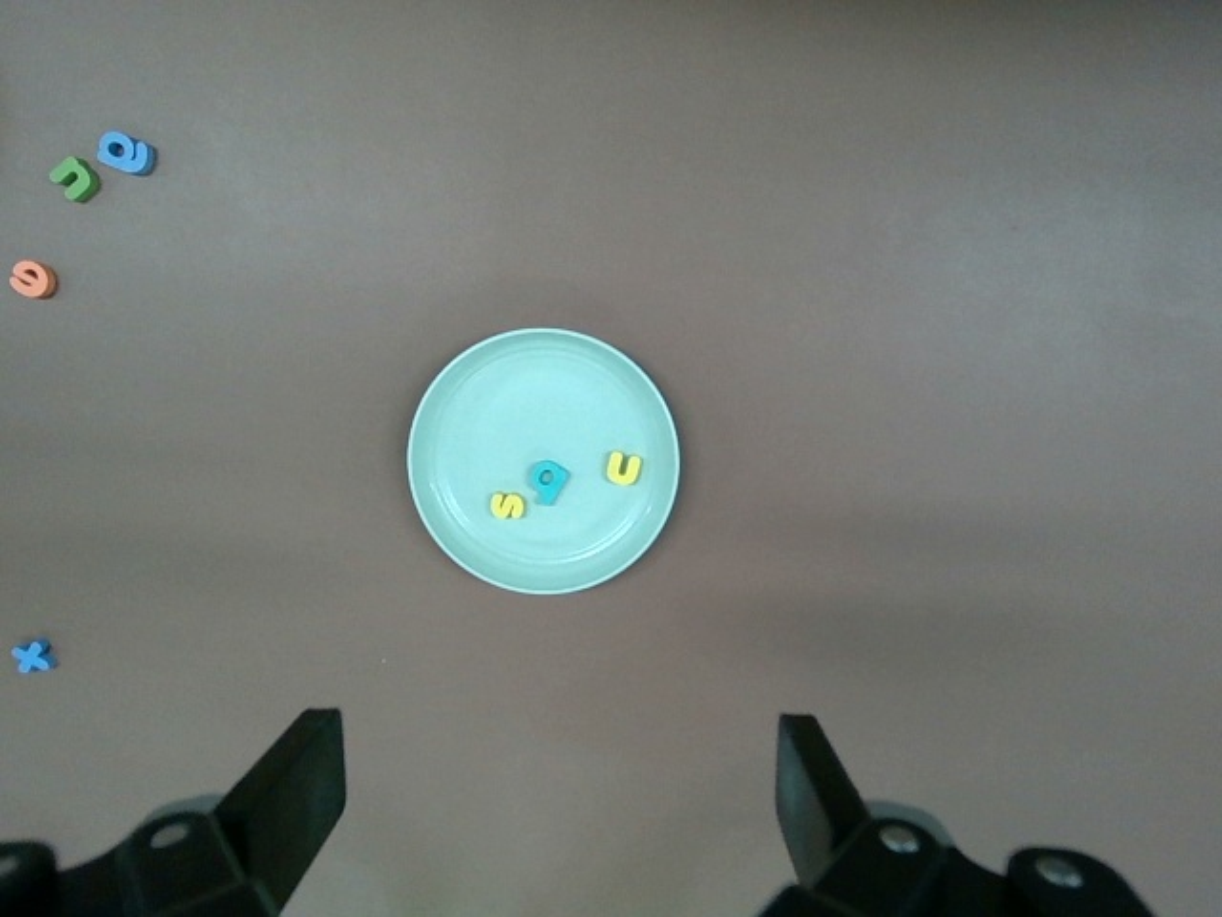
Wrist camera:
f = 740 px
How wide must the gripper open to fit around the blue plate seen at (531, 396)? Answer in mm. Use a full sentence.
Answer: For the blue plate seen at (531, 396), the width is 198 mm.
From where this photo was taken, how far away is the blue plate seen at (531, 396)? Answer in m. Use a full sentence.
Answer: The blue plate seen at (531, 396) sits 0.551 m from the camera.
